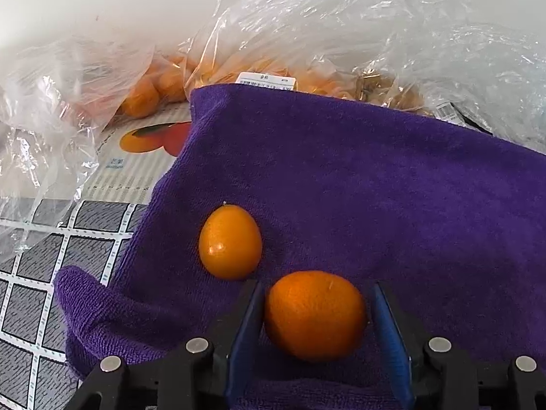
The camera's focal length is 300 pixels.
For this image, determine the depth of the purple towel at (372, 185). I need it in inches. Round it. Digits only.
8
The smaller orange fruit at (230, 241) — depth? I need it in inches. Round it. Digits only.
5
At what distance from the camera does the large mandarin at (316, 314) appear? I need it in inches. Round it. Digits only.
4
